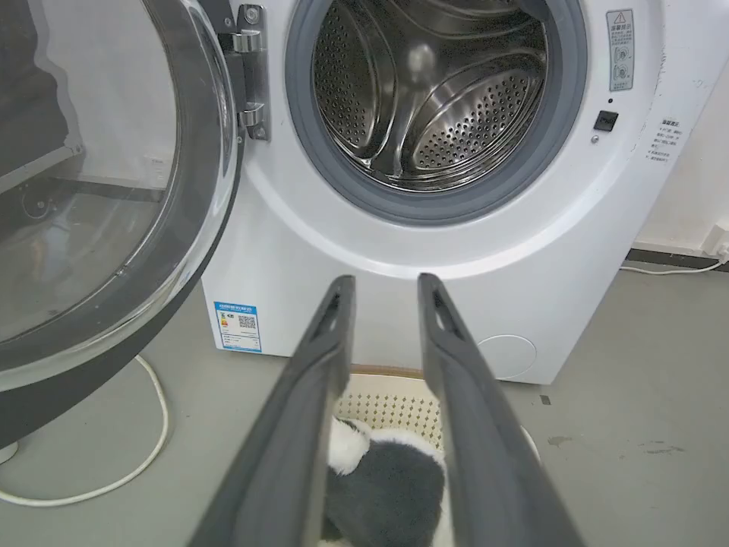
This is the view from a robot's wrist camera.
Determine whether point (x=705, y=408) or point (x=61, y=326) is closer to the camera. point (x=61, y=326)
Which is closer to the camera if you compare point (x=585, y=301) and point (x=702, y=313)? point (x=585, y=301)
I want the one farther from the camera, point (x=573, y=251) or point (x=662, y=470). point (x=662, y=470)
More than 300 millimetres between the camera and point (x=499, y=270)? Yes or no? Yes
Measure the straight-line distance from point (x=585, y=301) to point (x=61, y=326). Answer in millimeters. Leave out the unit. 605
